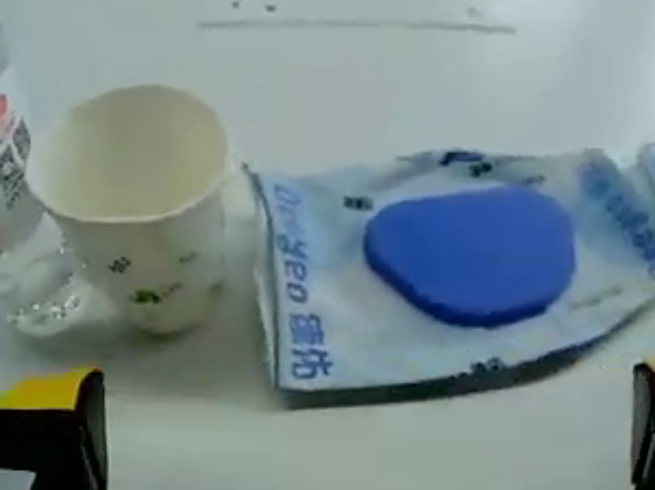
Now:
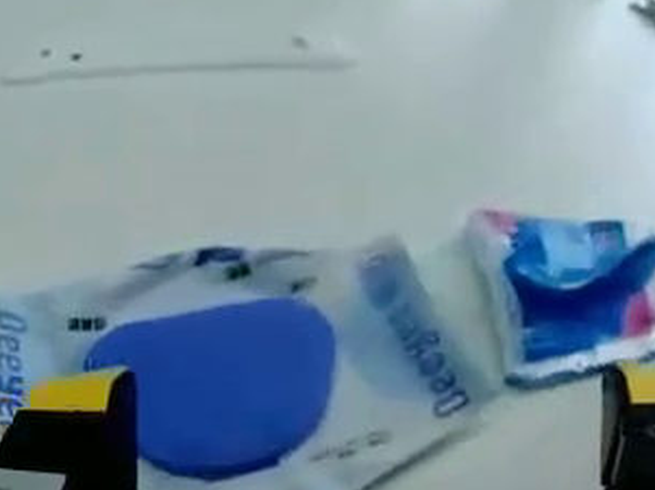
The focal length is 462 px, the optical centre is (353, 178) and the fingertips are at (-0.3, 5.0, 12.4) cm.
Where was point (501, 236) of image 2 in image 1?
out of view
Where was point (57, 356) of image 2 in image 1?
[334, 229]
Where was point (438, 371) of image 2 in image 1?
[648, 243]
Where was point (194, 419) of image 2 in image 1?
[472, 279]
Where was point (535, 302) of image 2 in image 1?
out of view
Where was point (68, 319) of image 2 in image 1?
[343, 196]
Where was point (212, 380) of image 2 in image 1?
[482, 245]
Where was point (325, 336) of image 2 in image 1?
[561, 217]
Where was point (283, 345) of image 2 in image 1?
[528, 223]
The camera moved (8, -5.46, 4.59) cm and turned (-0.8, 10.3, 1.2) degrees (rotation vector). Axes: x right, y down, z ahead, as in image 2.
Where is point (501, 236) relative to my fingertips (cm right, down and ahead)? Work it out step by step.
Match in image 1: out of view, so can't triangulate
Estimated depth ≈ 25.8 cm
Right of the camera ≈ 8.6 cm
Down from the camera ≈ 3.4 cm
Offset = (right, down, depth) − fingertips = (8.6, 3.4, 25.8) − (-0.3, 5.0, 12.4) = (8.9, -1.6, 13.4) cm
If I closed now, would that point be between the fingertips? no
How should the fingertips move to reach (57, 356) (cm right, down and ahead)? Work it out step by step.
Match in image 1: (334, 229)
Lens distortion: too large to triangulate
Estimated depth ≈ 15.3 cm
Right of the camera ≈ -12.4 cm
Down from the camera ≈ 7.4 cm
Offset = (right, down, depth) − fingertips = (-12.4, 7.4, 15.3) − (-0.3, 5.0, 12.4) = (-12.1, 2.4, 2.9) cm
If I closed now, would that point be between the fingertips? no
